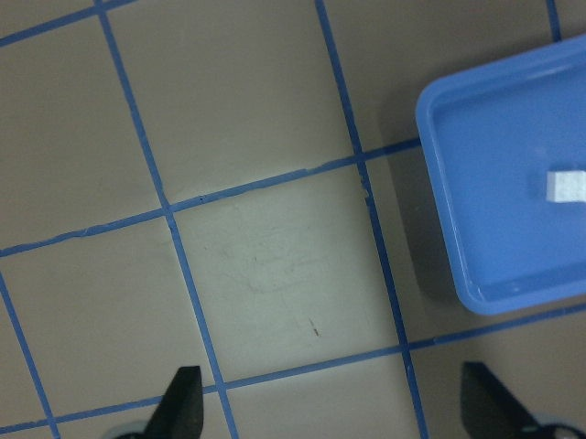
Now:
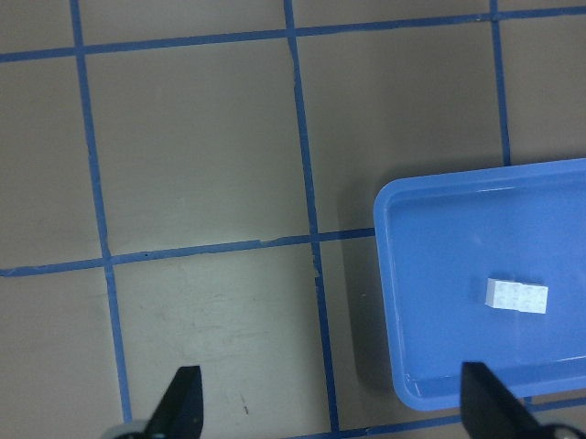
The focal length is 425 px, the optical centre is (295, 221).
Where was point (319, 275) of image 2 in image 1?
[368, 195]
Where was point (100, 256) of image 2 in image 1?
[159, 206]
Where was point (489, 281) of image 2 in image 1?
[548, 174]
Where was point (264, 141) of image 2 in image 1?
[294, 67]
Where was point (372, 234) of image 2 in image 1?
[417, 144]
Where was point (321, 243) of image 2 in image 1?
[367, 162]
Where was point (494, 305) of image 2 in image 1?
[556, 198]
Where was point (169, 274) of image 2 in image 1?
[225, 214]
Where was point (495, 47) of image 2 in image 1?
out of view
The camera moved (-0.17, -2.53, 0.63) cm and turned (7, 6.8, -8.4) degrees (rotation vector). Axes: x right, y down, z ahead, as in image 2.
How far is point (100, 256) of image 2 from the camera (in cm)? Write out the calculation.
In image 1: (159, 206)
Lens distortion: small
Without the rotation = (159, 206) rotated by (-7, -6.8, 8.4) degrees = (101, 234)
Shift in y = 234 - 256 = -22 px
Pixels from centre = 234 - 221 = 13 px
Depth = (focal length · move down - pixels from centre · move ahead) / shift = (425 · (-2.53) - 13 · 0.63) / (-22) = (-1075.25 - 8.19) / (-22) = -1083.44 / (-22) = 49.2 cm
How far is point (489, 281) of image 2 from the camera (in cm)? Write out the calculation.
In image 1: (548, 174)
Lens distortion: small
Without the rotation = (548, 174) rotated by (-7, -6.8, 8.4) degrees = (484, 259)
Shift in y = 259 - 281 = -22 px
Pixels from centre = 259 - 221 = 38 px
Depth = (focal length · move down - pixels from centre · move ahead) / shift = (425 · (-2.53) - 38 · 0.63) / (-22) = (-1075.25 - 23.94) / (-22) = -1099.19 / (-22) = 50.0 cm
